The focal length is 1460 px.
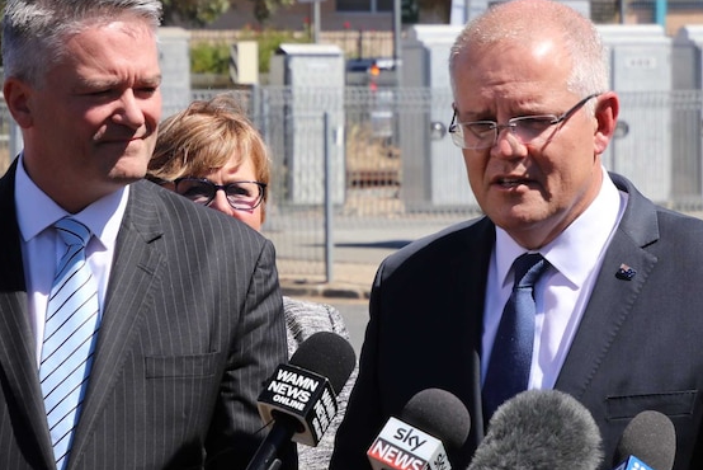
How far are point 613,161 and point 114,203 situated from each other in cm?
1696

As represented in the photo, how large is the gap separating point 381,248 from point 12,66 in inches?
587

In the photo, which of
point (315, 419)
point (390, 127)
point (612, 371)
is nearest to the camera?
point (315, 419)

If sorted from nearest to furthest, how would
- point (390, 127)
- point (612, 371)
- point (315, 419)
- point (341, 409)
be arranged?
point (315, 419), point (612, 371), point (341, 409), point (390, 127)

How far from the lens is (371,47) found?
173 ft

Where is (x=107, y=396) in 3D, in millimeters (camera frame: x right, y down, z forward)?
(-527, 349, 3175)

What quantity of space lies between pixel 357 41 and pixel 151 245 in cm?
4984

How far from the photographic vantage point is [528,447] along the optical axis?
231 centimetres

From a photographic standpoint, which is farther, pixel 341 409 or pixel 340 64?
pixel 340 64

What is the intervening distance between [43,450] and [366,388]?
0.73m

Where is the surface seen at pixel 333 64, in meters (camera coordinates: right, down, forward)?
(-0.27, -2.51, 21.44)

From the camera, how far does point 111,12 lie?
10.8 ft

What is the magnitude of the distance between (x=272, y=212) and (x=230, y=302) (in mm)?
14393

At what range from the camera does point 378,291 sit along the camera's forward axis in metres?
3.46

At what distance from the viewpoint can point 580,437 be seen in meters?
2.36

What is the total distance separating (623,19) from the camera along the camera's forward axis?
3917 cm

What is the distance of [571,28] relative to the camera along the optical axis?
10.8 ft

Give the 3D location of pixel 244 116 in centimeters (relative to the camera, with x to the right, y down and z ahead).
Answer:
(-37, -41, 506)

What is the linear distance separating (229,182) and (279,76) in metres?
17.3

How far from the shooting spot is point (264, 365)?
11.1 ft

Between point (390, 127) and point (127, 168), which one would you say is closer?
point (127, 168)

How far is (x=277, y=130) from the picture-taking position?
17712 millimetres
